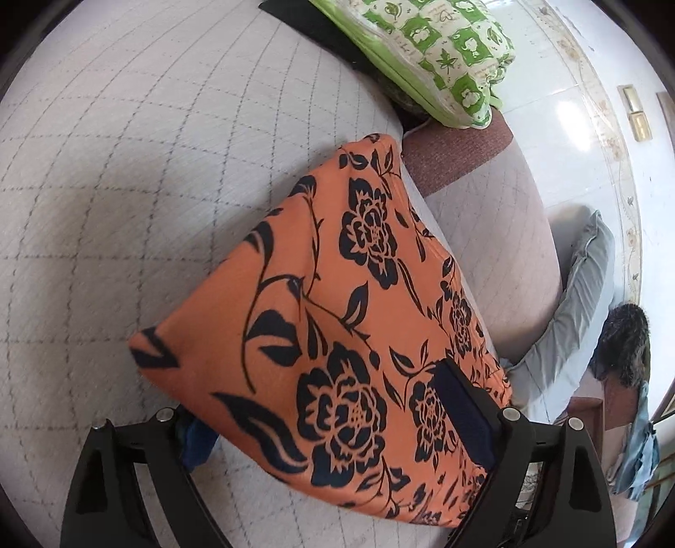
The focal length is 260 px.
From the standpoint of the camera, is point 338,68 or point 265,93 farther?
point 338,68

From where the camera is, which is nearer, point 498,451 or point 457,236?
point 498,451

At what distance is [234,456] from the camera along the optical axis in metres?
0.100

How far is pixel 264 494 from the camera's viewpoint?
0.337 feet

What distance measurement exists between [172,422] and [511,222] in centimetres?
53.6

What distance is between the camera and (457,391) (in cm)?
8.8

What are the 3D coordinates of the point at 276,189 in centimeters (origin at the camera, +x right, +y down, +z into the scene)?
(-3.5, -5.8, 14.0)

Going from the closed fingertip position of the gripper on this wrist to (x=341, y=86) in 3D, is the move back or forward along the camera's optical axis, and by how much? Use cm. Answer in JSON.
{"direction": "forward", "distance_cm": 12.7}

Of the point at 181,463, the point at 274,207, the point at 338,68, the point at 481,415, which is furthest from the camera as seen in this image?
the point at 338,68

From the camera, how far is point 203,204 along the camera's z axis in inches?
4.12

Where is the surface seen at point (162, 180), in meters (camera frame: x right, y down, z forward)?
(-0.079, -0.050, 0.091)

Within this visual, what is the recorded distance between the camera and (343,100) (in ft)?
0.819

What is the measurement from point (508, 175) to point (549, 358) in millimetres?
380

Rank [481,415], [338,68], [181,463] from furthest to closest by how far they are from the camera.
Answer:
[338,68] → [481,415] → [181,463]

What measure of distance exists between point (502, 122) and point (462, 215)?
0.247 m

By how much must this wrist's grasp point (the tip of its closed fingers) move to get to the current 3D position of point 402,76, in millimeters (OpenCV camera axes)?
(91, -331, 130)

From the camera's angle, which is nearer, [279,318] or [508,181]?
[279,318]

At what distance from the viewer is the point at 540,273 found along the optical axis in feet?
1.417

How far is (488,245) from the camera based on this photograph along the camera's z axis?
1.401ft

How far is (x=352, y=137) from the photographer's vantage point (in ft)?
0.760

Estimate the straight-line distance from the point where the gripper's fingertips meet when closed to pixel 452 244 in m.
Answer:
0.399

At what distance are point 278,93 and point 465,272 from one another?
44.6cm

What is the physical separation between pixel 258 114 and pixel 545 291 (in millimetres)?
616

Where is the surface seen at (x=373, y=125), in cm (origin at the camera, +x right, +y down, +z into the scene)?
(4.8, -21.6, 29.1)

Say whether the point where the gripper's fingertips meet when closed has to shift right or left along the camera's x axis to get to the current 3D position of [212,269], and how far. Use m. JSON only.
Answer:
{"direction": "left", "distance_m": 0.053}

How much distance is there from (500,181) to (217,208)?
466 mm

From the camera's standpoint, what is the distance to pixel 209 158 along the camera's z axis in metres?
0.111
